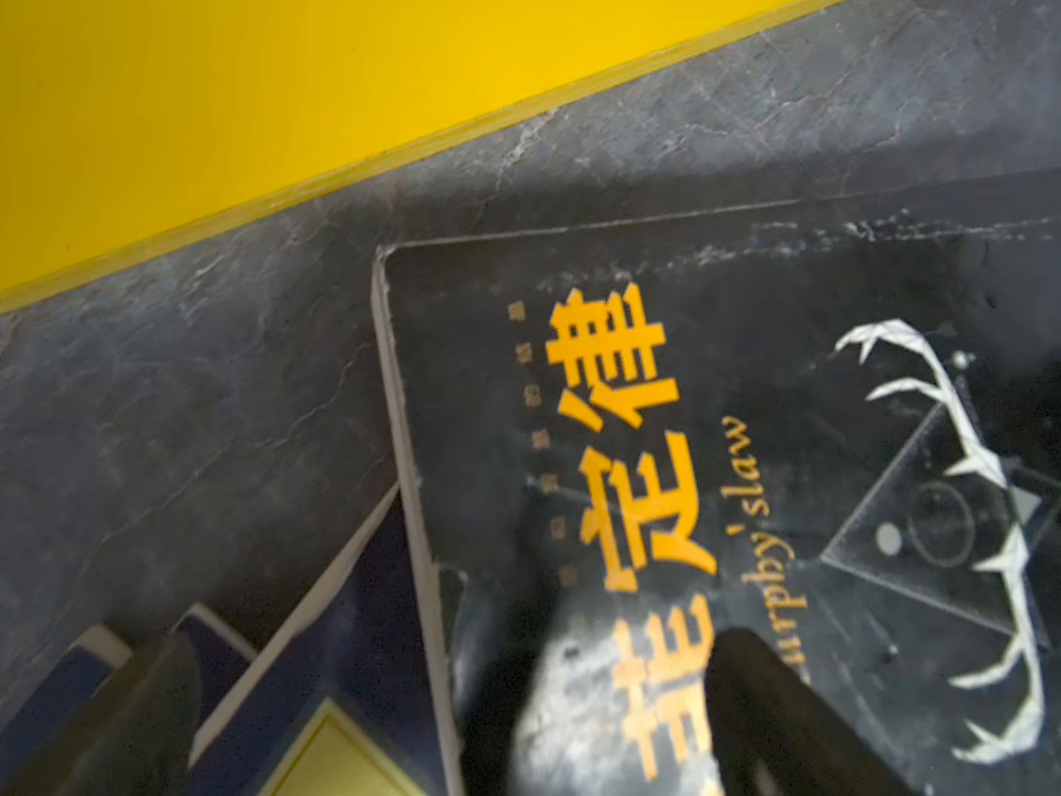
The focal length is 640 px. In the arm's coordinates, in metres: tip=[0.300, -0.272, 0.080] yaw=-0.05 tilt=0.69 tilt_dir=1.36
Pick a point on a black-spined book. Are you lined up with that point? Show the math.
Black-spined book: at (874, 427)
Spot straight below the gripper: (415, 631)
Error right in the image ≈ 0.104 m
Error up in the image ≈ 0.035 m
Image right, in the arm's axes = (cos(yaw), sin(yaw)) = (cos(-0.05), sin(-0.05)) = (0.999, -0.050)
Image up, in the arm's axes = (-sin(yaw), cos(yaw)) = (0.050, 0.999)
Move = error right × image right + error up × image up = 0.104 × (0.999, -0.050) + 0.035 × (0.050, 0.999) = (0.106, 0.030) m
New position = tip + move = (0.300, -0.272) + (0.106, 0.030) = (0.406, -0.242) m
Distance to move = √(0.106² + 0.030²) = 0.110 m
Lined up (within 0.02 m)? 0.110 ≥ 0.02, so no
